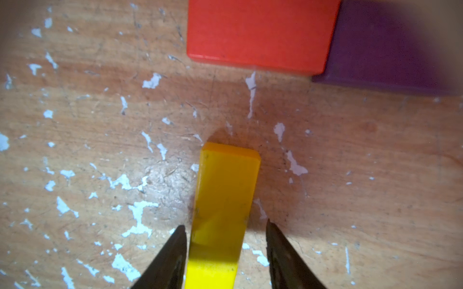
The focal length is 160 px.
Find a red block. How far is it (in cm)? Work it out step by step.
Pixel: (254, 34)
Edge pixels: (187, 37), (330, 37)
Size in the image = 330 - 187 = 143 px
Physical size ≈ 5.9 cm
Distance = focal length * physical size / size in the image = 160 * 5.9 / 143 = 6.6 cm
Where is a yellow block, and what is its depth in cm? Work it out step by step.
Pixel: (229, 165)
Edge pixels: (193, 215), (246, 222)
Size in the image = sqrt((246 - 193)^2 + (222 - 215)^2) = 53 px
Physical size ≈ 2.8 cm
Distance = focal length * physical size / size in the image = 160 * 2.8 / 53 = 8.5 cm
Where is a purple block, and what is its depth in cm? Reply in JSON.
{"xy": [380, 56], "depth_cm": 6.6}
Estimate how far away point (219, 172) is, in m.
0.078
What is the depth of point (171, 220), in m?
0.105
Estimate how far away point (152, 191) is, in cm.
10.1
